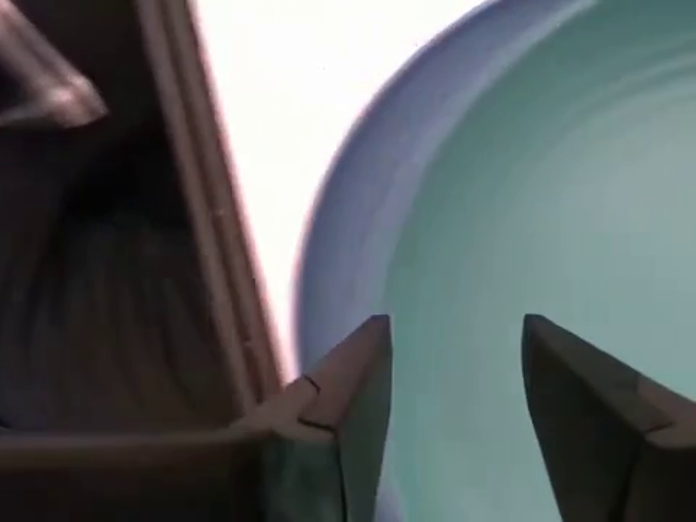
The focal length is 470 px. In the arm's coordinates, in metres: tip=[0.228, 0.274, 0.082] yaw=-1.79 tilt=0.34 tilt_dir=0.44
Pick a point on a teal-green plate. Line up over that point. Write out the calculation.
Teal-green plate: pixel (650, 189)
Going straight down, the gripper lands at: (487, 291)
Offset right in the image ≈ 0.059 m
Offset up in the image ≈ 0.041 m
Image right, in the arm's axes = (cos(yaw), sin(yaw)) = (cos(-1.79), sin(-1.79)) = (-0.217, -0.976)
Image up, in the arm's axes = (-sin(yaw), cos(yaw)) = (0.976, -0.217)
Move = offset right × image right + offset up × image up = 0.059 × (-0.217, -0.976) + 0.041 × (0.976, -0.217) = (0.027, -0.066) m
Goal = tip + move = (0.228, 0.274) + (0.027, -0.066) = (0.255, 0.208) m
Distance to move = √(0.027² + (-0.066)²) = 0.071 m
Lined up before moving (within 0.02 m)? 0.071 ≥ 0.02, so no
